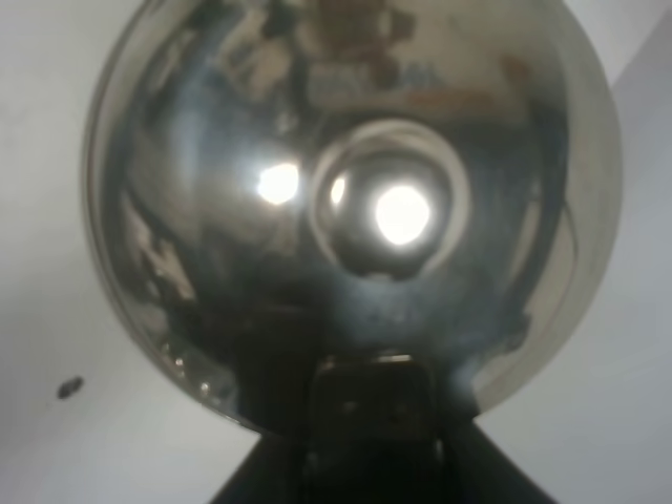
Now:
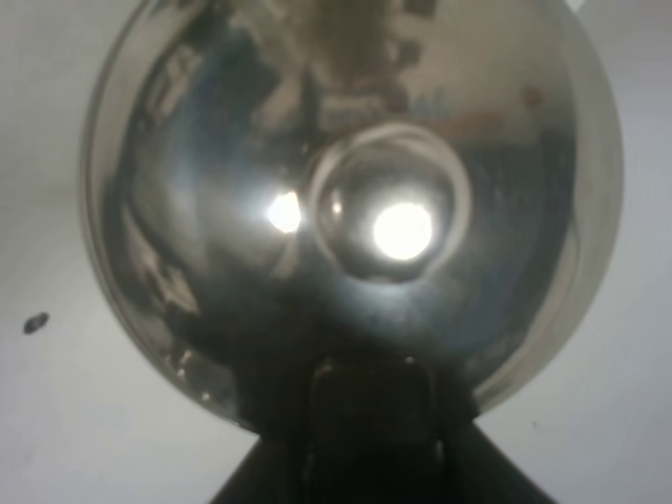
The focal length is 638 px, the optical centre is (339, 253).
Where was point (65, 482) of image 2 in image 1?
out of view
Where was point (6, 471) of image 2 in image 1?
out of view
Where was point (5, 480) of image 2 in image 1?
out of view
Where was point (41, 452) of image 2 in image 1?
out of view
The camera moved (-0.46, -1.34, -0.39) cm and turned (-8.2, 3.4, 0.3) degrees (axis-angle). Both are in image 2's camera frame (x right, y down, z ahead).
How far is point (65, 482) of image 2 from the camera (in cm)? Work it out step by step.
In image 1: out of view, so can't triangulate
Depth ≈ 32.8 cm
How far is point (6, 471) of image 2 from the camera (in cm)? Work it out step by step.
In image 1: out of view, so can't triangulate
Depth ≈ 29.0 cm
